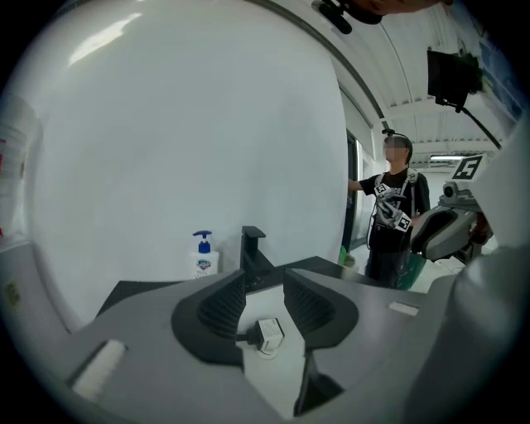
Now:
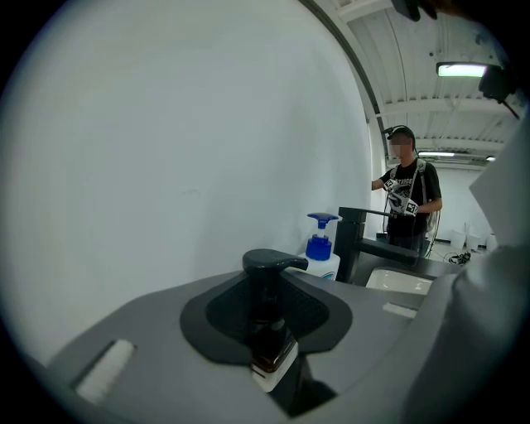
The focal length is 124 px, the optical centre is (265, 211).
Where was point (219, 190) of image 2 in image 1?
[165, 219]
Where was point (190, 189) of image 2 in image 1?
[155, 219]
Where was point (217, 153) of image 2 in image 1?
[163, 205]
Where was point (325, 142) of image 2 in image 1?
[240, 180]
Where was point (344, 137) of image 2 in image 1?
[278, 166]
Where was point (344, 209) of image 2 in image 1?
[243, 228]
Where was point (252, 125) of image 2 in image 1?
[177, 189]
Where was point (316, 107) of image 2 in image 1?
[234, 155]
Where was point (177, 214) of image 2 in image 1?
[151, 227]
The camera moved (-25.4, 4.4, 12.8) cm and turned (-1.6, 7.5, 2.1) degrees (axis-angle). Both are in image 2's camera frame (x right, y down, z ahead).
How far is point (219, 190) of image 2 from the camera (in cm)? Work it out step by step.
Match in image 1: (165, 219)
Lens distortion: too large to triangulate
Estimated depth: about 11.5 cm
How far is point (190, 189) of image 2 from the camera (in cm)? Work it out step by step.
Match in image 1: (155, 219)
Lens distortion: too large to triangulate
Estimated depth: about 9.9 cm
